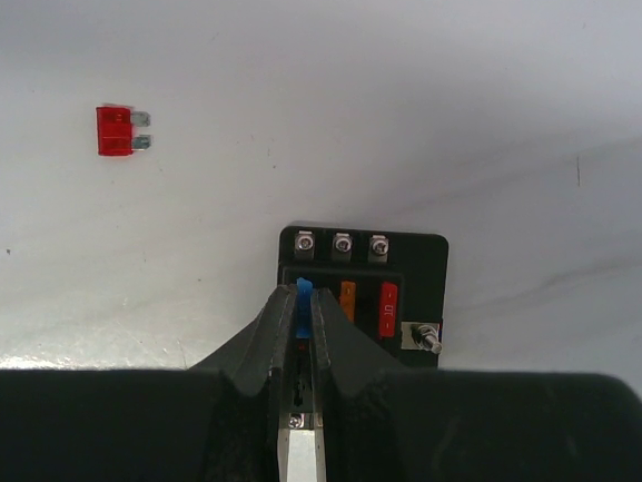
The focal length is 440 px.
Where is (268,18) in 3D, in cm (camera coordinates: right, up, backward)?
(-2.1, 9.1, -17.8)

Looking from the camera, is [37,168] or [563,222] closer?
[37,168]

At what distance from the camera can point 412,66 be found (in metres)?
0.187

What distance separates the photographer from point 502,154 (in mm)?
194

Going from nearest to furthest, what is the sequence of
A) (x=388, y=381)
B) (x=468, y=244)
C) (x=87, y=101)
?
(x=388, y=381) < (x=87, y=101) < (x=468, y=244)

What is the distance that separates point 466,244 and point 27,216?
0.612 ft

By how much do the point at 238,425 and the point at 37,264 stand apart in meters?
0.169

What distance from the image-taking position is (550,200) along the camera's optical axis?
0.199 meters

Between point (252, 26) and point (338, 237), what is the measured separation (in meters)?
0.094

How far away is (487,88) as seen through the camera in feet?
0.627

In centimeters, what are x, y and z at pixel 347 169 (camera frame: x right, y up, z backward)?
(1.1, 3.0, -18.7)

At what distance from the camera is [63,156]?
174 mm

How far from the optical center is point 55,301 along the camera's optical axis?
7.03 inches

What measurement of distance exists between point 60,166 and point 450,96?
0.165 meters

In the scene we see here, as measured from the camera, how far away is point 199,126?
179 millimetres

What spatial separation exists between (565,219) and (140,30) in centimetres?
20.0

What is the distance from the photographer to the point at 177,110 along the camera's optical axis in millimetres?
177

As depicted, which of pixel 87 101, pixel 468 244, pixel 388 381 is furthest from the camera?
pixel 468 244

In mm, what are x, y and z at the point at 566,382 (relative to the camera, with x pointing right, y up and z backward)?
(19, -11, -34)

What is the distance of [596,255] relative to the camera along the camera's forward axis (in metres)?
0.204

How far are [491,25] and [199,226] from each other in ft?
0.498

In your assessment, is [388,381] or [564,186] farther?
[564,186]
